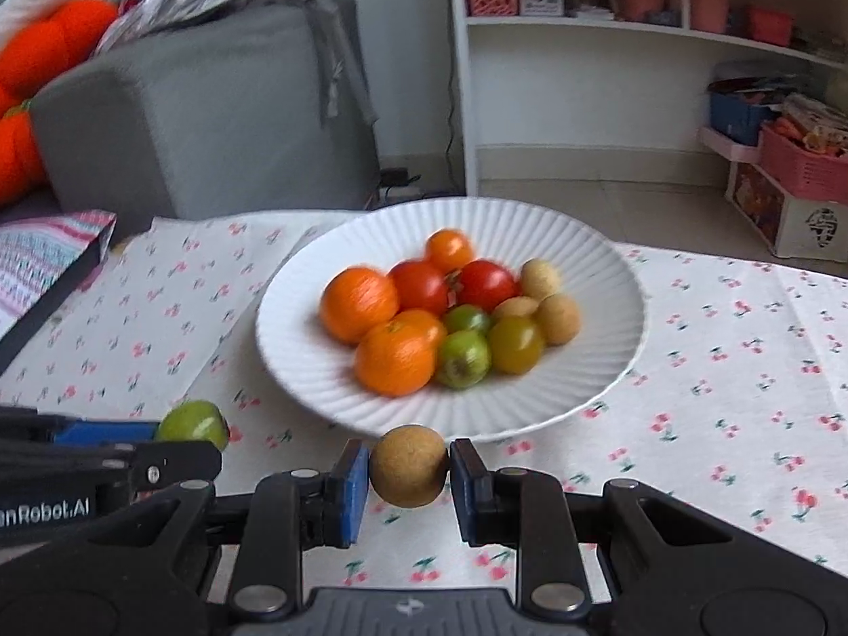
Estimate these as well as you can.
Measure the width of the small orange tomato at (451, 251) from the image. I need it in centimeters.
I'd put it at 2.6 cm.
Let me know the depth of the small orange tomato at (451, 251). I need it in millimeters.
297 mm from the camera.
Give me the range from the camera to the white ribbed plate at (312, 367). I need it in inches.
The depth is 9.7 in.
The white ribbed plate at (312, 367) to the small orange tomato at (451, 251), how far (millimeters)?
It comes to 111 mm.
